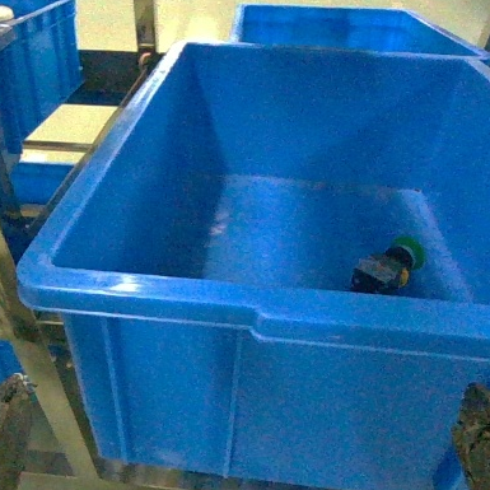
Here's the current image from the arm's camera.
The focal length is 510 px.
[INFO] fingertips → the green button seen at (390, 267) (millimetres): 423
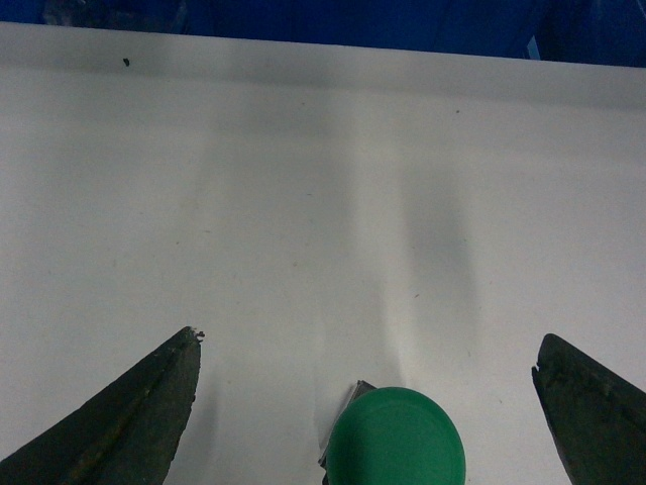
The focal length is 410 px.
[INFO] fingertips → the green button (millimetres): 26
